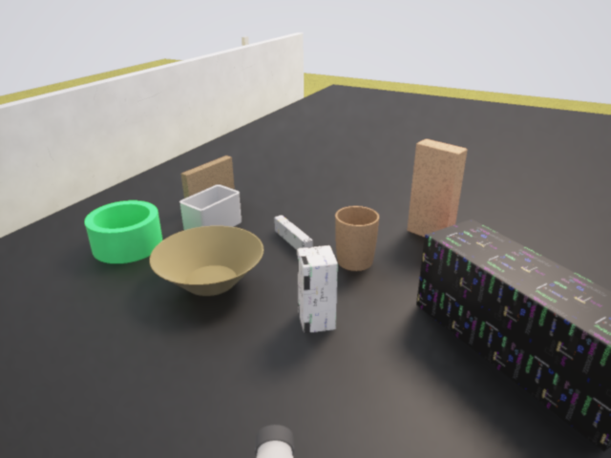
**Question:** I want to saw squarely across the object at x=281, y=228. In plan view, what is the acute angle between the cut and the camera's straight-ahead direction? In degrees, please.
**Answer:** 59

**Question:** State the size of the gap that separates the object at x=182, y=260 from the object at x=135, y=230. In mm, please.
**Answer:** 45

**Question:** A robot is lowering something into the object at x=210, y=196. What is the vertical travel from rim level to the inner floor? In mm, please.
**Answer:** 47

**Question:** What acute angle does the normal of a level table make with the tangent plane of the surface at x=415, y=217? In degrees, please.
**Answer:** 0

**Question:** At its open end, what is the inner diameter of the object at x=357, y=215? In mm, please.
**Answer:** 52

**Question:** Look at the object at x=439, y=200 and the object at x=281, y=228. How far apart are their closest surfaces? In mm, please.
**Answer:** 158

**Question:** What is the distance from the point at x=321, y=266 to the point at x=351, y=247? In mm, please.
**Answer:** 135

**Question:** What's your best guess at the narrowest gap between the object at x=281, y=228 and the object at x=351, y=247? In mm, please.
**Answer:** 33

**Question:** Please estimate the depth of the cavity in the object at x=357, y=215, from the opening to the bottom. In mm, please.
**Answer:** 61

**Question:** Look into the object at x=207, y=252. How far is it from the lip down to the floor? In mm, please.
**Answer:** 41

